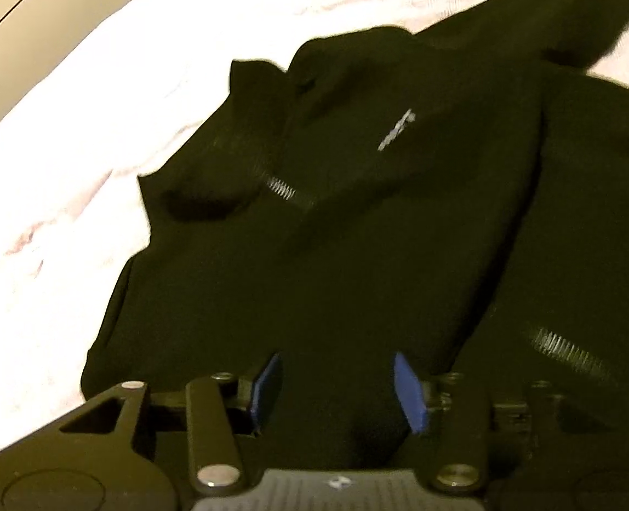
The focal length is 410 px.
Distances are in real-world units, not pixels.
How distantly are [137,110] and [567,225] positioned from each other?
0.493m

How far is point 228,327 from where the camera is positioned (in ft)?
0.917

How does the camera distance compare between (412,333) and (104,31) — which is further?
(104,31)

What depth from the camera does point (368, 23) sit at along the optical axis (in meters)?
0.395

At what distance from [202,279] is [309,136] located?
14.3cm

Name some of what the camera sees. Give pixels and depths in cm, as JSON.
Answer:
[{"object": "white bed sheet", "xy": [74, 156], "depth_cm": 49.5}]

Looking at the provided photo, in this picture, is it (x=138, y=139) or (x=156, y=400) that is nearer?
(x=156, y=400)

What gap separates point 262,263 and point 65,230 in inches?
11.47

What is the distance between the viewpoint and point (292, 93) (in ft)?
1.168

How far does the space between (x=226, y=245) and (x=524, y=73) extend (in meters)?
0.270

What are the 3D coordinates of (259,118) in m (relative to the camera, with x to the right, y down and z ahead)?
(-0.050, -0.122, 0.354)

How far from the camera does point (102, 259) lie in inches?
14.62

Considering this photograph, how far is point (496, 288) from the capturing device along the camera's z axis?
227 mm

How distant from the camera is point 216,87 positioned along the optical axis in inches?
16.92

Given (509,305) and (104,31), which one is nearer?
(509,305)

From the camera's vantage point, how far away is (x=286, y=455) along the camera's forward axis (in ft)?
0.709

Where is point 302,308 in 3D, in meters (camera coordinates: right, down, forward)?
(-0.008, 0.034, 0.264)

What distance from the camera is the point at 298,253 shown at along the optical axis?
0.284 m
